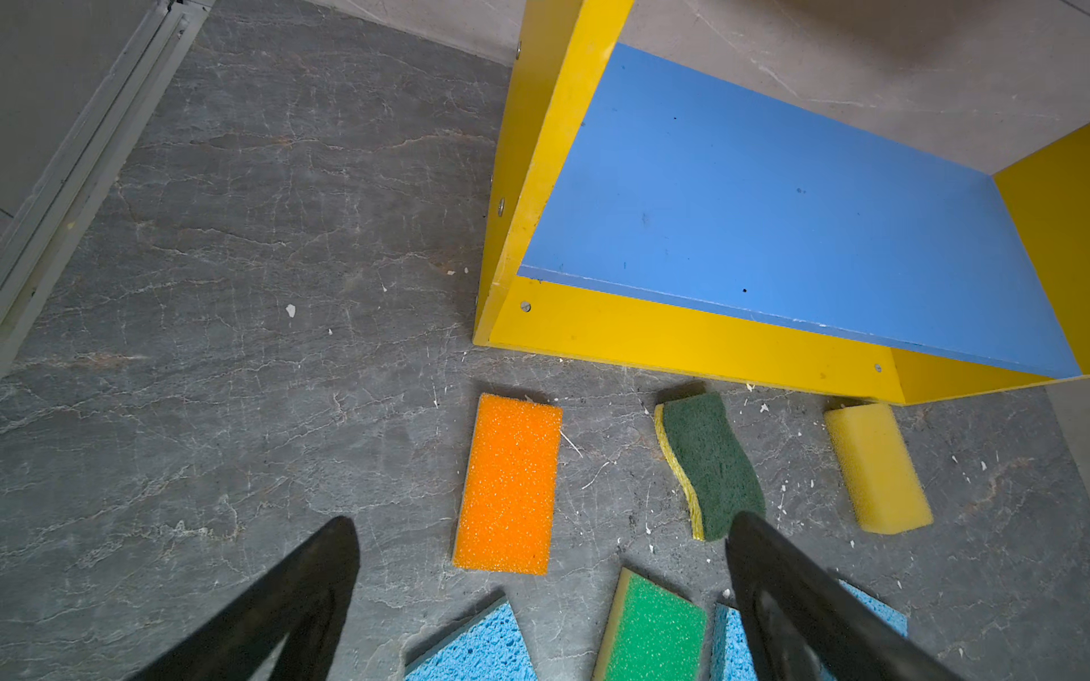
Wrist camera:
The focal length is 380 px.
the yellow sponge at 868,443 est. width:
6.9 cm
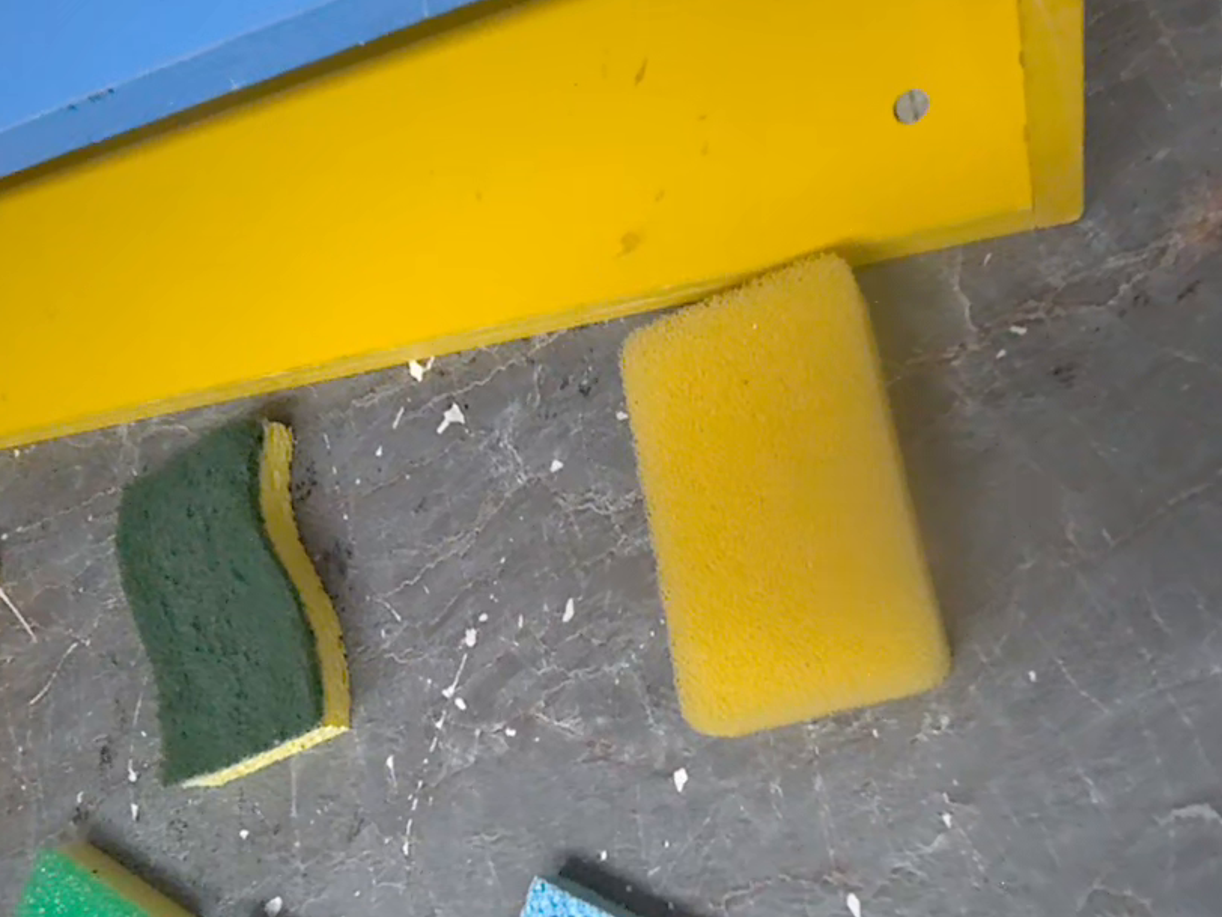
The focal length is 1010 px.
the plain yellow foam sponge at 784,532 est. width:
7.0 cm
